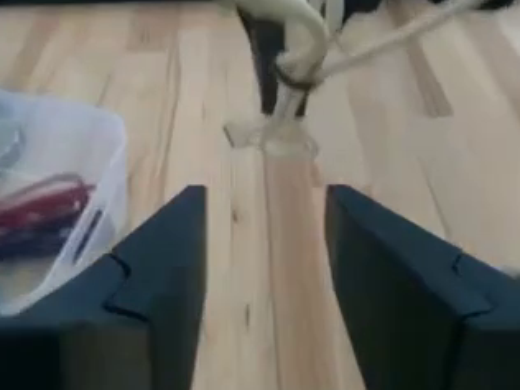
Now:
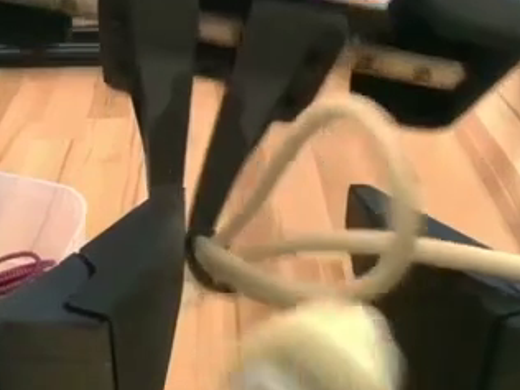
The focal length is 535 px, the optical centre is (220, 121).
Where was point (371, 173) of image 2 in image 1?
[403, 107]
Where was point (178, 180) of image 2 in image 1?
moved
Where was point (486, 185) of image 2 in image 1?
out of view
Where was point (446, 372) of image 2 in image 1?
on the gripper
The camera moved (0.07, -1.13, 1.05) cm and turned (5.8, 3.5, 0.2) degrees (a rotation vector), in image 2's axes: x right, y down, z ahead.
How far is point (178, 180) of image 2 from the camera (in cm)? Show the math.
In image 1: it moved, so can't triangulate
Depth ≈ 14.2 cm
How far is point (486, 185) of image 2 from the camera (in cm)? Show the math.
In image 1: out of view, so can't triangulate
Depth ≈ 45.6 cm
